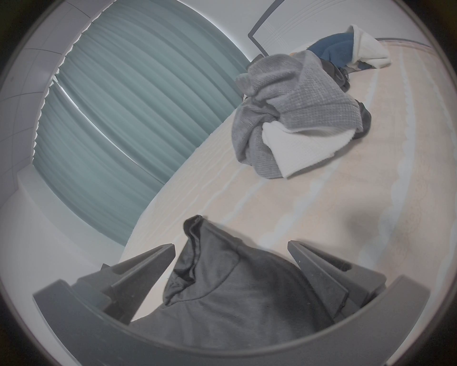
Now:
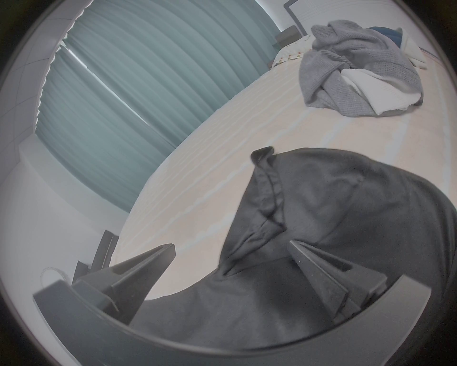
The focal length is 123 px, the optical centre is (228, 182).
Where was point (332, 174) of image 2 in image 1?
[222, 247]
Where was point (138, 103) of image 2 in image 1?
[127, 144]
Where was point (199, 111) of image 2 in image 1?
[183, 149]
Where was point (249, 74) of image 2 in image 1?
[225, 109]
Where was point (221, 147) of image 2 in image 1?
[185, 199]
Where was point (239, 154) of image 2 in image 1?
[191, 211]
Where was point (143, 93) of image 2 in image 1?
[130, 135]
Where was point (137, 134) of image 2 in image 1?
[128, 173]
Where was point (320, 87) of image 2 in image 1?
[247, 145]
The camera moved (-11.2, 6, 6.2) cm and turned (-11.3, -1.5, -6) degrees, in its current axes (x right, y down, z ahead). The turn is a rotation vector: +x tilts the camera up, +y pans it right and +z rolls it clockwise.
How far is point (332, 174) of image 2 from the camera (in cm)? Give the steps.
Same point in image 1: (222, 247)
Lens distortion: too large to triangulate
Estimated depth ≈ 9.8 cm
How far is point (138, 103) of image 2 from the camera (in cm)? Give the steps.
Same point in image 1: (127, 144)
Lens distortion: too large to triangulate
Estimated depth ≈ 94.3 cm
